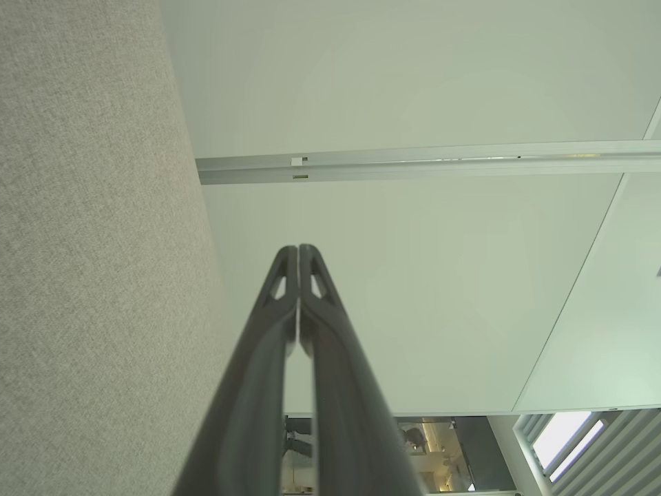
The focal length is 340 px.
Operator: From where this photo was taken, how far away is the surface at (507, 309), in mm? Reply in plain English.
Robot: Looking through the camera, the surface at (507, 309) is about 1070 mm away.
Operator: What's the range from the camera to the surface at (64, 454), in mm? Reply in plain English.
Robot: Seen from the camera, the surface at (64, 454) lies at a depth of 174 mm.
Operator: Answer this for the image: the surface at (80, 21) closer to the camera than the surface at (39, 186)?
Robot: No
